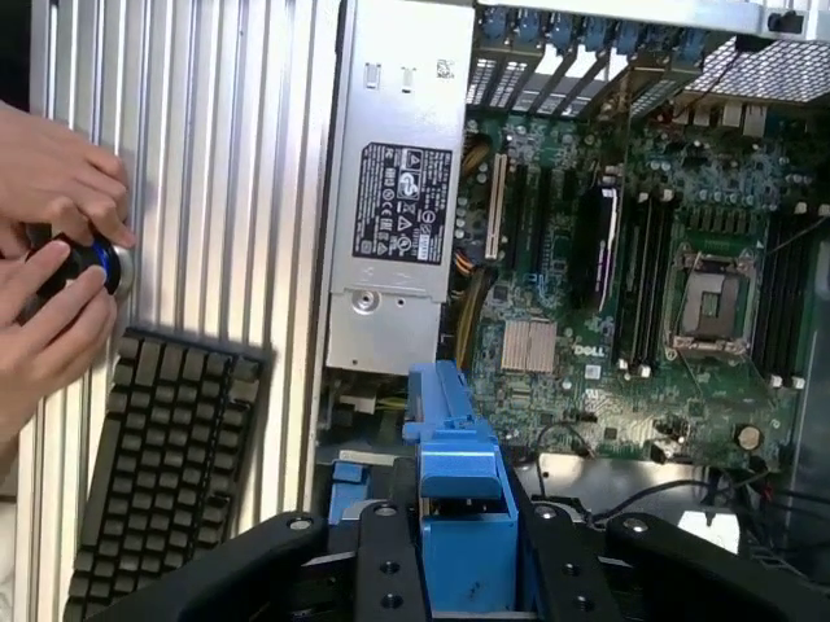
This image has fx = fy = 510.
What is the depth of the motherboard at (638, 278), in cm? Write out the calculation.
Real size ≈ 29.3 cm
Endpoints: (629, 458), (647, 121)
Size in the image = sqrt((647 - 629)^2 + (458 - 121)^2) = 337 px
Distance from the camera = focal length * real size / size in the image = 510 * 29.3 / 337 = 44.3 cm
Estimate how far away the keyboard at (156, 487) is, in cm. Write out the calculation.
Real size ≈ 12.1 cm
Endpoints: (93, 474), (233, 503)
Size in the image = sqrt((233 - 93)^2 + (503 - 474)^2) = 143 px
Distance from the camera = focal length * real size / size in the image = 510 * 12.1 / 143 = 43.2 cm
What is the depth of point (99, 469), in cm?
43.4
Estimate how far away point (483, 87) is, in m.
0.382
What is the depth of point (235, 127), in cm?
45.1
